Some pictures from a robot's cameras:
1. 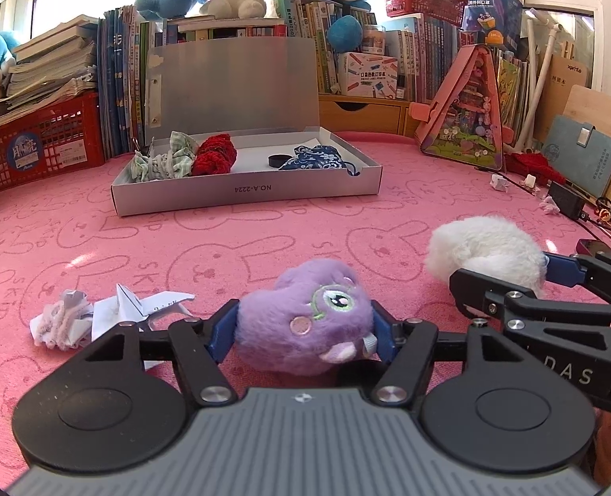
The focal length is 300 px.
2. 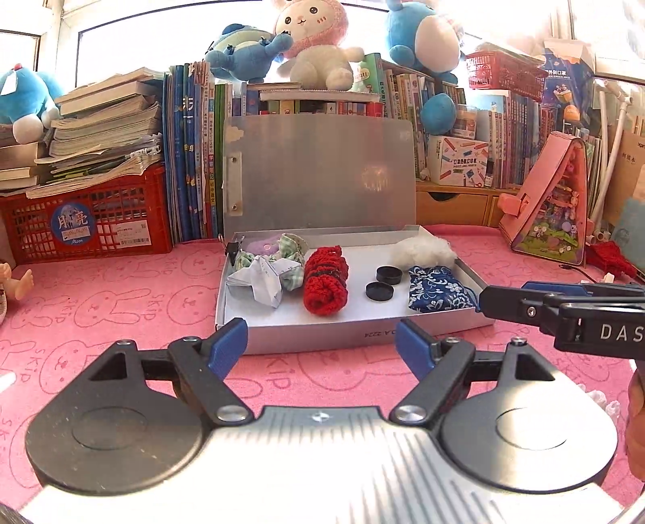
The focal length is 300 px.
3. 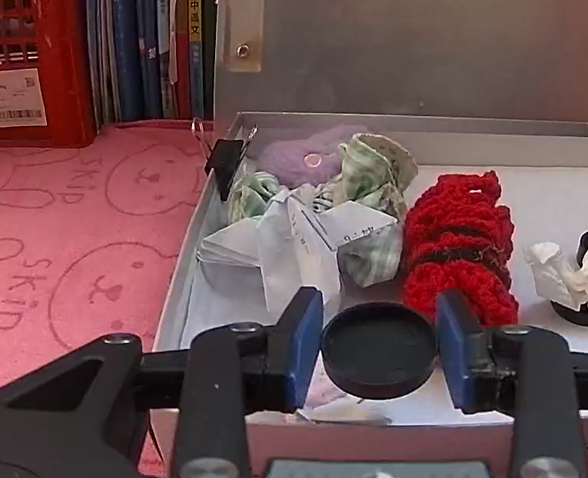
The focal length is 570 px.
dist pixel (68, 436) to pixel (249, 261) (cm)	17
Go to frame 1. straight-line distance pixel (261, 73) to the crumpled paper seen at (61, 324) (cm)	50
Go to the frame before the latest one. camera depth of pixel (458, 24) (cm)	51
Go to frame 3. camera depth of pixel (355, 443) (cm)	17
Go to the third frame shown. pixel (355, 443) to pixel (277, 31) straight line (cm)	27
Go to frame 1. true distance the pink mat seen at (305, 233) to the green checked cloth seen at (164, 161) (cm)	20
